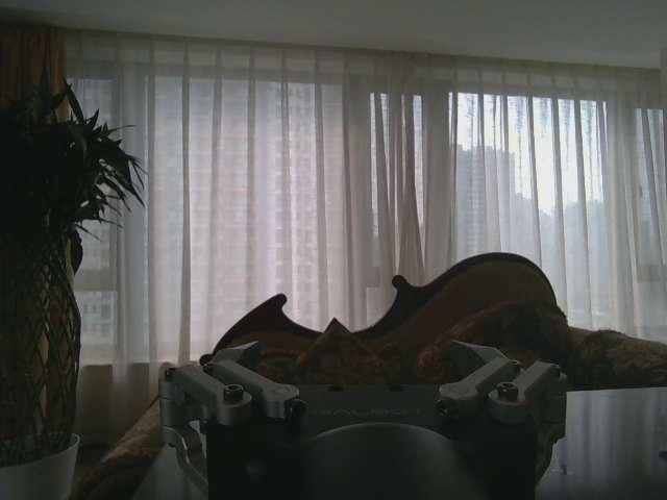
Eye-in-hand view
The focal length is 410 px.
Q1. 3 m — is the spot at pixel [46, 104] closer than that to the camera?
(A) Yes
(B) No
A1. A

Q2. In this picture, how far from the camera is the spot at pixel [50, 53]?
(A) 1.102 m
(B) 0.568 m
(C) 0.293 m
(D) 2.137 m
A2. D

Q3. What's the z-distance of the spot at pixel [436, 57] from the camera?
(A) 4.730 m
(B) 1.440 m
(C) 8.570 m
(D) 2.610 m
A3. D

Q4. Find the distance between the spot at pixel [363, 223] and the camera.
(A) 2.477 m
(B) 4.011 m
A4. A

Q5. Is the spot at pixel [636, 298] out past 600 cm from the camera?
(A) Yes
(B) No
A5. B

